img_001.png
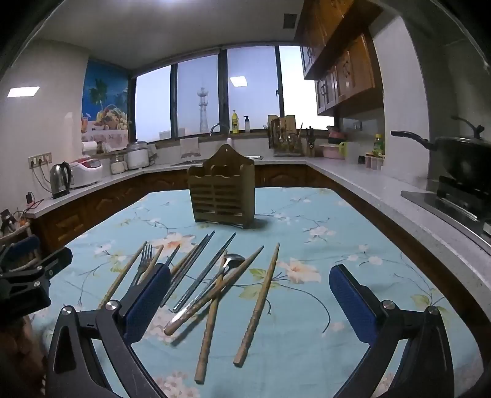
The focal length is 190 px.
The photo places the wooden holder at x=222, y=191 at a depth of 41.1 centimetres.
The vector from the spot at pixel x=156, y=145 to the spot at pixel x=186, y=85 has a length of 85.4 centimetres.
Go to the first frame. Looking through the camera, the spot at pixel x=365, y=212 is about 47.5 centimetres away.
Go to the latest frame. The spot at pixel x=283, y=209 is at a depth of 52.0 centimetres.
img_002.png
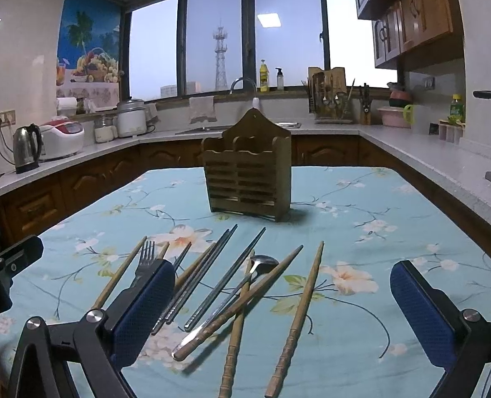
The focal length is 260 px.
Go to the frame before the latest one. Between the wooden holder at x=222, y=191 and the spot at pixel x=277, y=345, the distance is 32.7 centimetres.
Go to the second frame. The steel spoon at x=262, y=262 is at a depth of 30.3 centimetres.
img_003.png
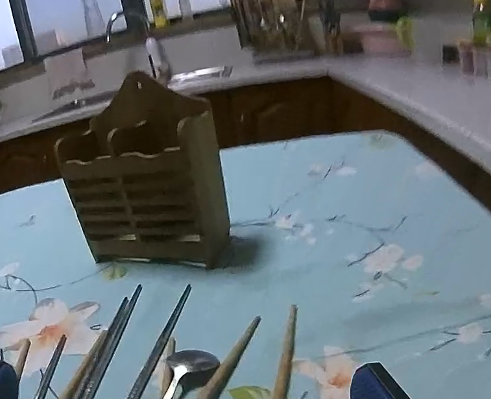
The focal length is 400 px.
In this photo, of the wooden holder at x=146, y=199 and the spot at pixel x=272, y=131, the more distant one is the spot at pixel x=272, y=131.
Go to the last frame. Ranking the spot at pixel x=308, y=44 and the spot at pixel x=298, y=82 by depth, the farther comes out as the spot at pixel x=308, y=44.
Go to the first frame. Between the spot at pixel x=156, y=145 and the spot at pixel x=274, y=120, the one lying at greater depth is the spot at pixel x=156, y=145.
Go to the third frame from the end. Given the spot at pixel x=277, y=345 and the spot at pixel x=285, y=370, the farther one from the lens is the spot at pixel x=277, y=345.
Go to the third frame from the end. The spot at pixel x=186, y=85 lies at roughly 189.2 centimetres from the camera.
